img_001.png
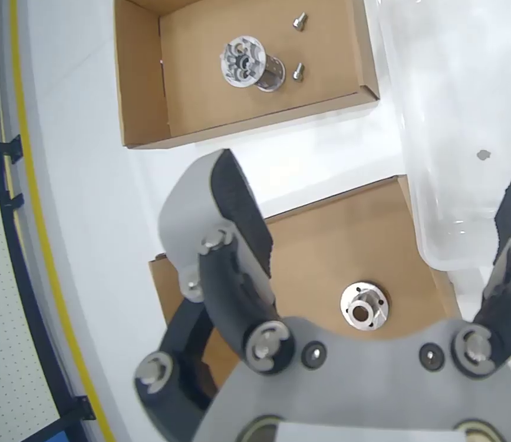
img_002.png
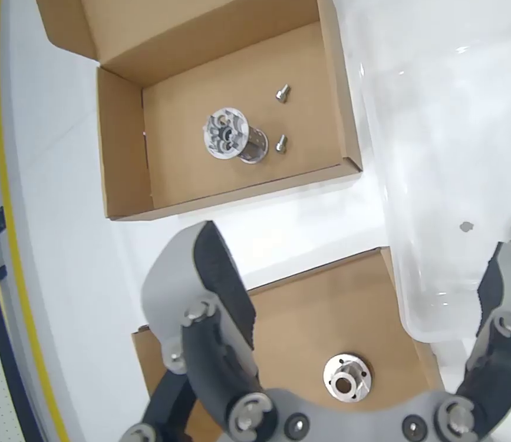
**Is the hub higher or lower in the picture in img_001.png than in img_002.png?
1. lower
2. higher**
2.

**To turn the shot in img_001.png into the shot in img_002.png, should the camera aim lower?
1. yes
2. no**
2.

